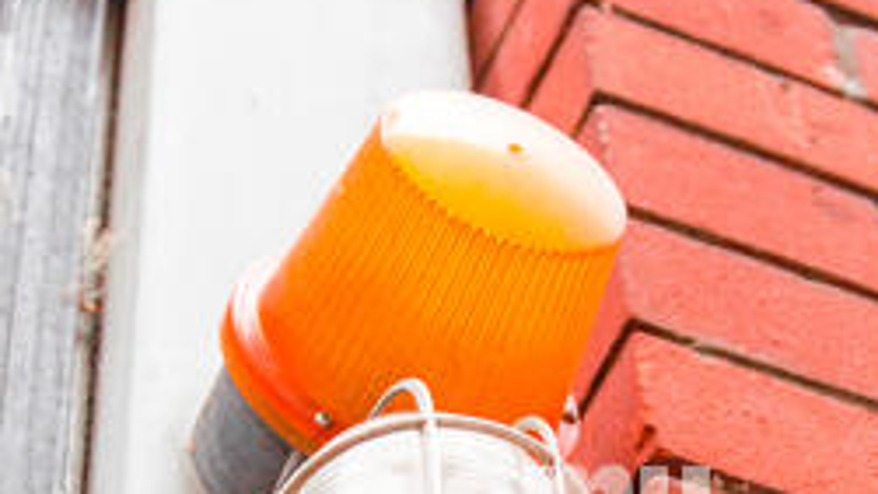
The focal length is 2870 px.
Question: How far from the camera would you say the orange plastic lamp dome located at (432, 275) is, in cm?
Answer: 86.8

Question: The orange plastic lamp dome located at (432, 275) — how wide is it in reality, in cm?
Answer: 9.9

